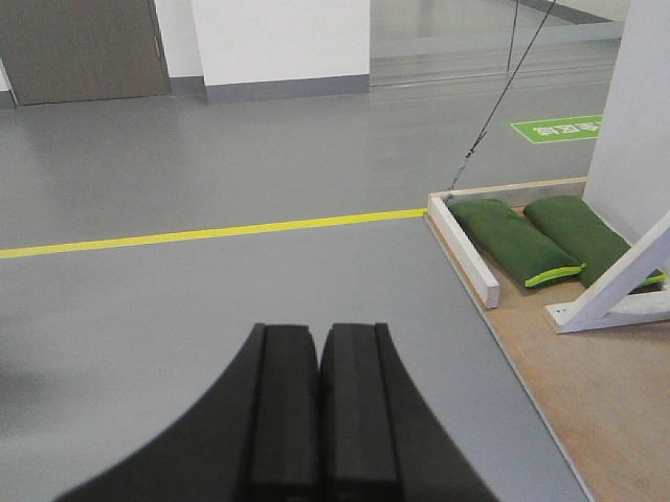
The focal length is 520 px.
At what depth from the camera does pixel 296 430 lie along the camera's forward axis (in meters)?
0.097

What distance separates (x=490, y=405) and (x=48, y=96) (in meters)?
3.046

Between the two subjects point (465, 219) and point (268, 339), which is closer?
point (268, 339)

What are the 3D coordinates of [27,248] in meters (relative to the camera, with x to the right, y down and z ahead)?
(-1.012, 0.070, 1.794)

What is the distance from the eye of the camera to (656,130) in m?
1.432

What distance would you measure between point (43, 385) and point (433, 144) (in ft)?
5.873

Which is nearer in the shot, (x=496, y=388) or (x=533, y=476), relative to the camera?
(x=533, y=476)

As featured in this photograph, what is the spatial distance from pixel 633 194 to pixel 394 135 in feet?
3.773

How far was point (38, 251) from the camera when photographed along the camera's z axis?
1770mm

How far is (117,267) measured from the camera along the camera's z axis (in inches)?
66.00

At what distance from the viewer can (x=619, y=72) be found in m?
1.537

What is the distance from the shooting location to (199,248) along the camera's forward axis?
1.744 metres

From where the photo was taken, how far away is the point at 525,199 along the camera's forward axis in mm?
1803

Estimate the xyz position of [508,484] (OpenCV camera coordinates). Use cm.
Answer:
(35.8, 49.3, 99.7)

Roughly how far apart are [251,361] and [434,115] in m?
2.700

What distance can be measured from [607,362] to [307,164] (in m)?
1.400

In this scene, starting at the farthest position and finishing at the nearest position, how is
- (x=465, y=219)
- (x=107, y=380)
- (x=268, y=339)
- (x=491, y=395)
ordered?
(x=465, y=219), (x=107, y=380), (x=491, y=395), (x=268, y=339)

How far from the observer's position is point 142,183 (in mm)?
2182

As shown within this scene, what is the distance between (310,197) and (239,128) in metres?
0.852

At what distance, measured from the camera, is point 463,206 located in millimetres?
1722

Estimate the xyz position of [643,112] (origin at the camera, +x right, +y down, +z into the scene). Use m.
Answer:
(0.915, -0.330, 1.477)

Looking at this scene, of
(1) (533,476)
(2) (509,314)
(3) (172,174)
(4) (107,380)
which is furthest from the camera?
(3) (172,174)

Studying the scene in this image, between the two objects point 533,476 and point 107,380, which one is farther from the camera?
point 107,380
